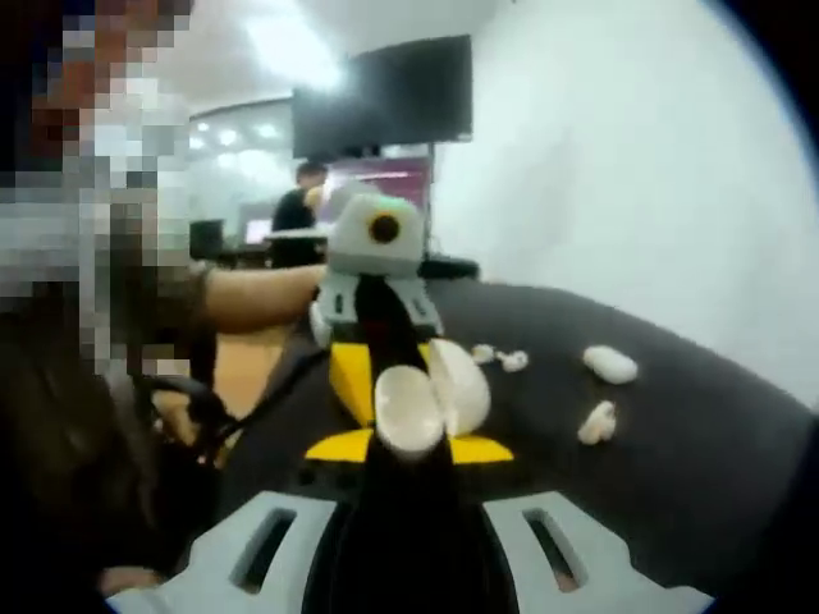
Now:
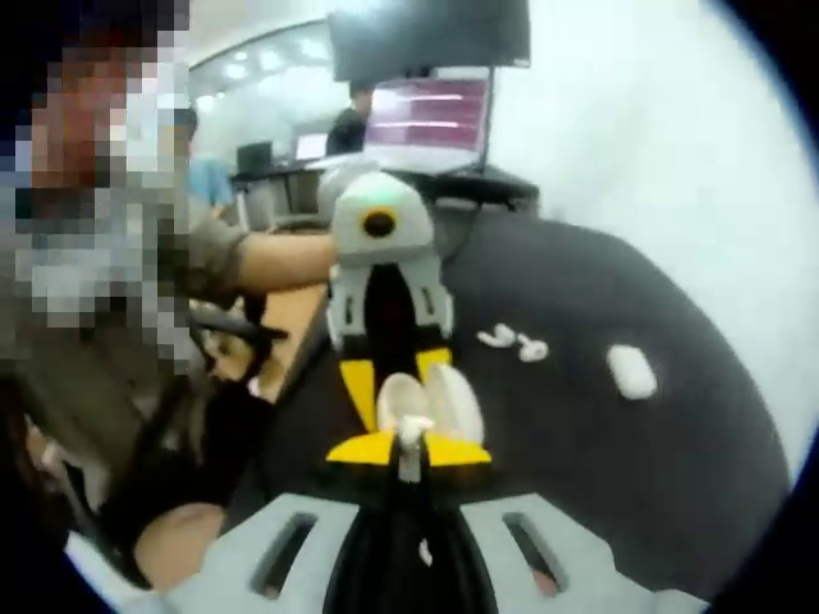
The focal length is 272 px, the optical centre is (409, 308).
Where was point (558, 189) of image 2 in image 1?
[497, 263]
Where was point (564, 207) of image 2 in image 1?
[504, 277]
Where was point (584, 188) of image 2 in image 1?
[521, 254]
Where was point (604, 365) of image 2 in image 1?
[584, 365]
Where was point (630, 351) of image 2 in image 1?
[605, 348]
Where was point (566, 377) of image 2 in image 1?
[553, 378]
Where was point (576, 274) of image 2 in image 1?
[530, 314]
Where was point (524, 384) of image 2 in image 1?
[511, 390]
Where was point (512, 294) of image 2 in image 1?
[478, 330]
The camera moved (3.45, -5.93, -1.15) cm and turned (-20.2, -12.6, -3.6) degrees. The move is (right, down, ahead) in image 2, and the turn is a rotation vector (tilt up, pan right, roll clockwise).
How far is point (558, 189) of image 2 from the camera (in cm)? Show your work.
Match in image 1: (497, 263)
Lens distortion: too large to triangulate
Depth by eye ≈ 96.0 cm
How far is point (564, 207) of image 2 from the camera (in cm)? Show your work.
Match in image 1: (504, 277)
Lens distortion: too large to triangulate
Depth by eye ≈ 93.1 cm
